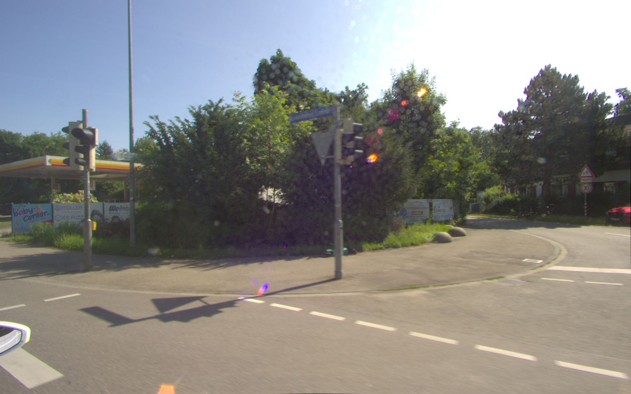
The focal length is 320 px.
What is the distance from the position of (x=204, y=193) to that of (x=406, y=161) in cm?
733

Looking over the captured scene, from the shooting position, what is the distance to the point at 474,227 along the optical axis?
1835 cm

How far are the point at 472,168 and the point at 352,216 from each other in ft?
38.3

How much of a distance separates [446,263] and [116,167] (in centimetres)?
3545

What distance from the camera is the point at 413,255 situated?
939 centimetres

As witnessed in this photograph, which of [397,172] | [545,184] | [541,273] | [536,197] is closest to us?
[541,273]

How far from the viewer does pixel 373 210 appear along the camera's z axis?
13.3 metres

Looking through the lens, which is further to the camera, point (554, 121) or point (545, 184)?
point (545, 184)

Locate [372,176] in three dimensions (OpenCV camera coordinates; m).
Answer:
(2.05, -0.91, 11.68)

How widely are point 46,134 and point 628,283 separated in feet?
247

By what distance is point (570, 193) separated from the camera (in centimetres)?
2766

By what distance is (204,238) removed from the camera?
414 inches

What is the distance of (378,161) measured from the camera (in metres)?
11.7

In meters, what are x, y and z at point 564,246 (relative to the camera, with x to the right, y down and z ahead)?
(8.12, 1.36, 10.53)

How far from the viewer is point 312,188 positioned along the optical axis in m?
11.4

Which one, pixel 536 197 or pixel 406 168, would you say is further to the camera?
pixel 536 197

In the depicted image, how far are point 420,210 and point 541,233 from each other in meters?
5.61

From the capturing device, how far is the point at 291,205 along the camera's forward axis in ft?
42.3

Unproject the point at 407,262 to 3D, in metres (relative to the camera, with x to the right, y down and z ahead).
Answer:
(2.39, 1.49, 8.48)

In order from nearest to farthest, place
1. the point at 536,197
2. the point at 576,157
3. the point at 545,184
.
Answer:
the point at 576,157 → the point at 545,184 → the point at 536,197

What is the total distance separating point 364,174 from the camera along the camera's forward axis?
11.3 m

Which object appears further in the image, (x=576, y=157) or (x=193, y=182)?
(x=576, y=157)

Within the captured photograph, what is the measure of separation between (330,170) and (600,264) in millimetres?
7689
